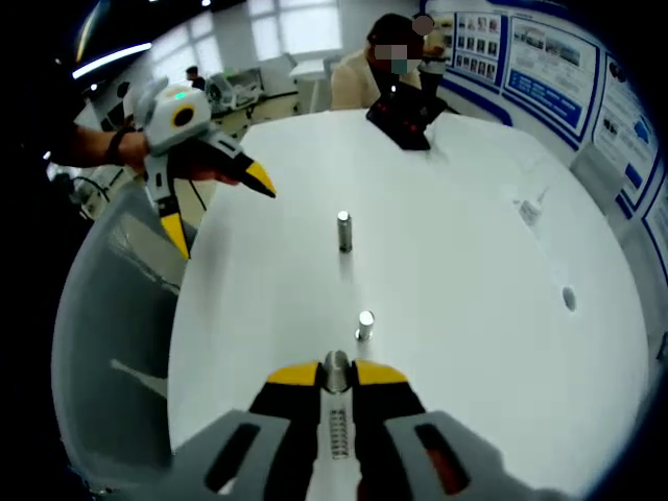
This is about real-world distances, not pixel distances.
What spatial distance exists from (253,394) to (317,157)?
0.414m

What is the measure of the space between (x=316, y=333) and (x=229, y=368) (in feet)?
0.354

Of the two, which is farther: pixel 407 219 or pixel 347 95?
pixel 347 95

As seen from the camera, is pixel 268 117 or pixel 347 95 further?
pixel 268 117

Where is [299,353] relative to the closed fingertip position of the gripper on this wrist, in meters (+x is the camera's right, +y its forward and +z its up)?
(-0.043, 0.081, -0.034)

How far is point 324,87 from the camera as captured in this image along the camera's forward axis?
149.3cm

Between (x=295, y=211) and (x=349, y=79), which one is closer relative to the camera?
(x=295, y=211)

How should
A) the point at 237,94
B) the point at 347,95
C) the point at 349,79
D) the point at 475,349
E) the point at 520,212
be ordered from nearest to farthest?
the point at 475,349 < the point at 520,212 < the point at 349,79 < the point at 347,95 < the point at 237,94

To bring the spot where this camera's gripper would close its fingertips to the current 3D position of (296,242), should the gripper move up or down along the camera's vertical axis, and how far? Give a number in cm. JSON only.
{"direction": "up", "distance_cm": 8.3}

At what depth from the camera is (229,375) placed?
0.193 m

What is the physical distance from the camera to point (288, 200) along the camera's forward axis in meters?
0.335

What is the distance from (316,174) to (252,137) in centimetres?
31.3

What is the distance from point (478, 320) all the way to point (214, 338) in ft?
1.010

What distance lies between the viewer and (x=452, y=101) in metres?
2.410

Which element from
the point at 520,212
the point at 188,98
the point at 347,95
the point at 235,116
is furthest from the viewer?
the point at 235,116

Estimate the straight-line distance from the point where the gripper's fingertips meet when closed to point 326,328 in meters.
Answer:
0.097

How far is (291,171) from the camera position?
38.4cm

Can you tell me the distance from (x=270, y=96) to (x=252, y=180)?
455.7cm

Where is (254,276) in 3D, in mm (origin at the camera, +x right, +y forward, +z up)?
(-105, 261, -22)

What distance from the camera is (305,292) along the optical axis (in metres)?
0.245

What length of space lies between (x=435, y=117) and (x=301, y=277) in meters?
0.405

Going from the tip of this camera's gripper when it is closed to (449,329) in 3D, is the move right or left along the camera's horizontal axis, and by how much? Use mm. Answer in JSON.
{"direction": "right", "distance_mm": 117}

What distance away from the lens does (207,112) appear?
0.540 ft

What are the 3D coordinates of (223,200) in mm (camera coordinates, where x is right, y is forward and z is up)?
(-209, 355, 107)

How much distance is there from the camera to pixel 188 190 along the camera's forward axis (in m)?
1.863

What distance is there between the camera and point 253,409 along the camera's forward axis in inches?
2.27

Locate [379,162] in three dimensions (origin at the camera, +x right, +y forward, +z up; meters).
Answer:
(0.079, 0.384, 0.184)
